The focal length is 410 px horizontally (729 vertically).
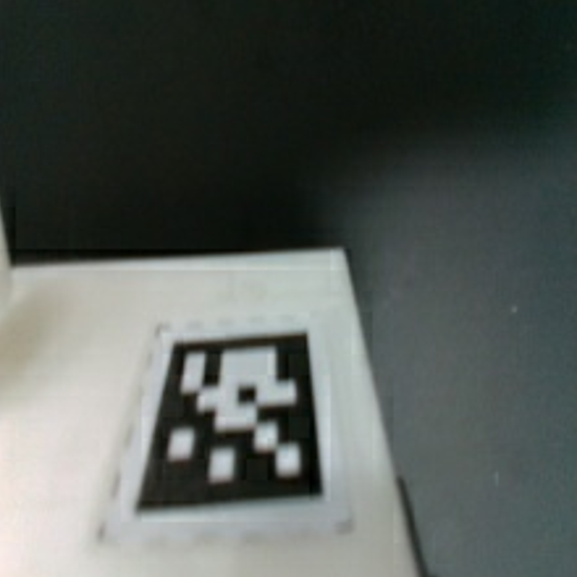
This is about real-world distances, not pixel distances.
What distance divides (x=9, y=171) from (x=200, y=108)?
0.040 m

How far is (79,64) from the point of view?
0.082m

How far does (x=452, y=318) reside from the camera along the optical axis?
10.0 centimetres

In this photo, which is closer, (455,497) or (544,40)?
(544,40)

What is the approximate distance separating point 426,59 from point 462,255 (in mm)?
27

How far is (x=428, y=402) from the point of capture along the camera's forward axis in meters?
0.104

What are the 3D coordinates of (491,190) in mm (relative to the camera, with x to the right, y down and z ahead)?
(46, -12, 93)

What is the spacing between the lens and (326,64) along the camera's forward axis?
84 millimetres

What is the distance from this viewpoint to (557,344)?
0.103 metres

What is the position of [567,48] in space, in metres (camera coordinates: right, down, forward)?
(0.059, -0.029, 0.087)

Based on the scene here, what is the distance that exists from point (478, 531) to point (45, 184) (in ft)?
0.386

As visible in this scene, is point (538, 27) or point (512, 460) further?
point (512, 460)

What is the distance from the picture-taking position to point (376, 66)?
85mm

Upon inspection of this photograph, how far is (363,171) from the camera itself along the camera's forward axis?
90 mm

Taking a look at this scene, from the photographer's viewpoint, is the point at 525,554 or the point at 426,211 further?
the point at 525,554

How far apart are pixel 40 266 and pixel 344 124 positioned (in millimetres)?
67

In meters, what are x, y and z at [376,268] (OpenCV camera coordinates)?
(0.020, -0.003, 0.095)

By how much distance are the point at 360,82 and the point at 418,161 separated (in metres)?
0.016

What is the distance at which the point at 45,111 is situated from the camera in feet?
0.273

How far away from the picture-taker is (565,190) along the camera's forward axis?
0.309ft
